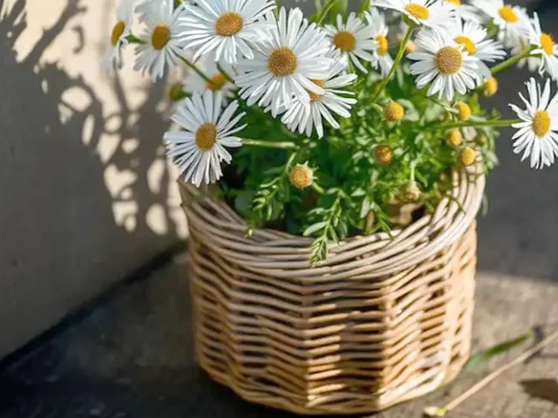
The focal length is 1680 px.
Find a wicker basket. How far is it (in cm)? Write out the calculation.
Location: (334, 308)
Opposite edges: (194, 314), (472, 300)
Span in the image = sqrt((472 - 194)**2 + (314 - 300)**2) = 278 px
True span ~ 14.5 cm
Depth = focal length * true span / span in the image = 1680 * 14.5 / 278 = 87.6 cm
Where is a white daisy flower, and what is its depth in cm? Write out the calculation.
Location: (285, 64)
Opposite edges: (256, 102), (314, 24)
Span in the image = sqrt((314 - 256)**2 + (102 - 24)**2) = 97 px
True span ~ 4.6 cm
Depth = focal length * true span / span in the image = 1680 * 4.6 / 97 = 79.7 cm
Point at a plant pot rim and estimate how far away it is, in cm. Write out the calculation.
Location: (343, 252)
Opposite edges: (200, 241), (468, 225)
Span in the image = sqrt((468 - 200)**2 + (241 - 225)**2) = 268 px
True span ~ 13.5 cm
Depth = focal length * true span / span in the image = 1680 * 13.5 / 268 = 84.6 cm
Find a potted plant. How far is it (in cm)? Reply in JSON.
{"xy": [335, 134], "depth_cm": 84.9}
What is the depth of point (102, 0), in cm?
95.5
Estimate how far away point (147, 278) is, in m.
1.040
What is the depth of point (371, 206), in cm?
83.7
